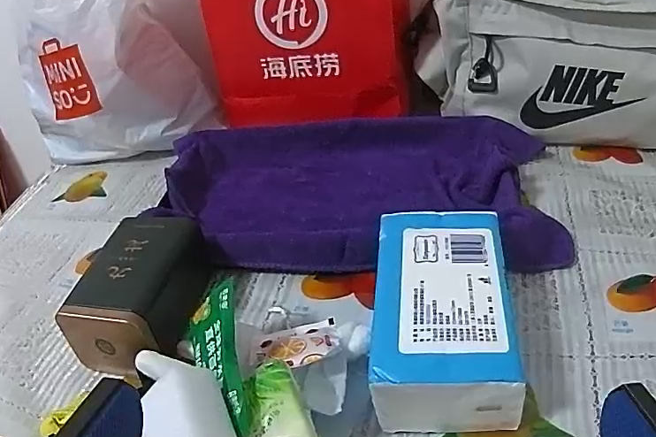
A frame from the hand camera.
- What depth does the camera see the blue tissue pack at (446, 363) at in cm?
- Approximately 29.8 cm.
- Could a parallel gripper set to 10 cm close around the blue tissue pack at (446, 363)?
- Yes.
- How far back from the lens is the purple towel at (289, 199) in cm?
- Approximately 54.0 cm.
